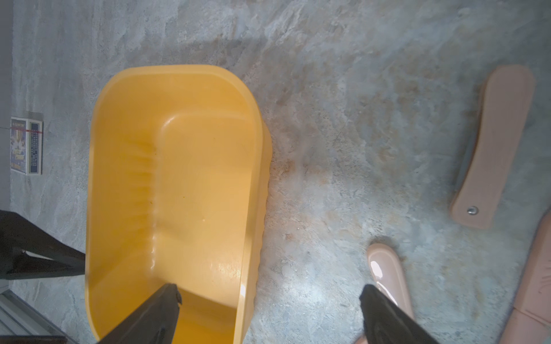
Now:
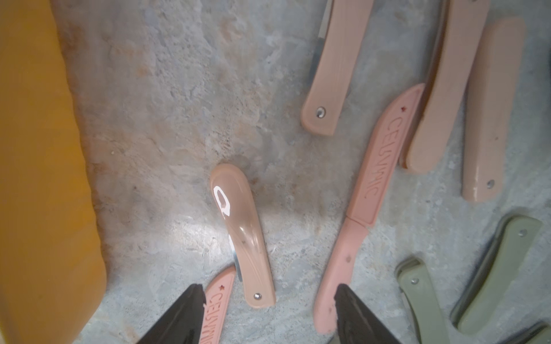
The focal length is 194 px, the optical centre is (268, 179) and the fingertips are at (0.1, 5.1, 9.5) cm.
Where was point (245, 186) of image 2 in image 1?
[396, 263]
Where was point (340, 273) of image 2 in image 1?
out of view
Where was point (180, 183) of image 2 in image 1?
[340, 253]
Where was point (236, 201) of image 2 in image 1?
[389, 274]
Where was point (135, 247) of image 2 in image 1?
[302, 294]
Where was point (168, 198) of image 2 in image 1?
[330, 262]
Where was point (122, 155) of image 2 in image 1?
[304, 230]
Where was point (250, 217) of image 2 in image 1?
[400, 289]
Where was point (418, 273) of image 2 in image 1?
out of view
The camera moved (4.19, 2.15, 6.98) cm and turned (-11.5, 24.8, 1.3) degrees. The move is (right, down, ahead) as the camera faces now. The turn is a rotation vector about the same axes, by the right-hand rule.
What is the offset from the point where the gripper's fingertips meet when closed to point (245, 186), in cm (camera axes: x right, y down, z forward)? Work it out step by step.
In image 1: (396, 263)
Lens distortion: small
With the camera's turn undone = (396, 263) rotated by (11.5, -24.8, -1.3) degrees = (295, 209)
Shift in x = 295 - 245 = 50 px
Pixels from centre = 295 - 268 = 27 px
Depth = (focal length * move right - pixels from centre * move ahead) / shift = (194 * 4.19 - 27 * 6.98) / 50 = (812.86 - 188.46) / 50 = 624.4 / 50 = 12.5 cm
Right of the camera = (x - centre x) * depth / focal length = (245 - 268) * 12.5 / 194 = -1.5 cm
Down from the camera = (y - centre y) * depth / focal length = (186 - 179) * 12.5 / 194 = 0.5 cm
From the fingertips = (right, down, depth) - fingertips = (-1.5, 0.5, 12.5) - (0.1, 5.1, 9.5) = (-1.6, -4.6, 3.0) cm
Would the fingertips close on that exact spot? no
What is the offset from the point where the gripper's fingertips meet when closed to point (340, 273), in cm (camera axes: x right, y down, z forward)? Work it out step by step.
In image 1: out of view, so can't triangulate
Depth ≈ 13.5 cm
Right of the camera ≈ 5.0 cm
Down from the camera ≈ 6.1 cm
From the fingertips = (right, down, depth) - fingertips = (5.0, 6.1, 13.5) - (0.1, 5.1, 9.5) = (4.9, 1.0, 4.0) cm
Would the fingertips close on that exact spot? no
